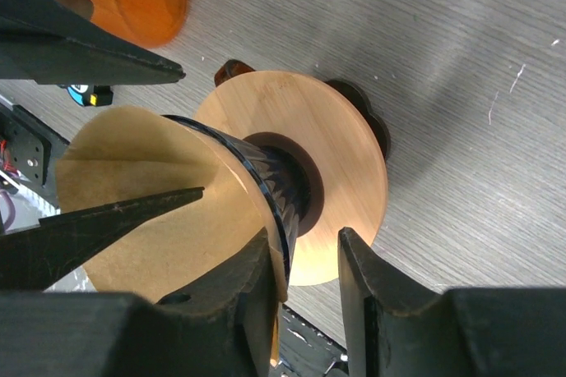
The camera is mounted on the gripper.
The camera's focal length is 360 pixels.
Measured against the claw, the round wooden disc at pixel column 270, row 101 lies left.
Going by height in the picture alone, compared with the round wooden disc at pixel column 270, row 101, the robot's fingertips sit lower.
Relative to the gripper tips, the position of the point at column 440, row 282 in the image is lower.
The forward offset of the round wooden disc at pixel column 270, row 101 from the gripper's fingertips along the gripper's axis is 2.5 in.
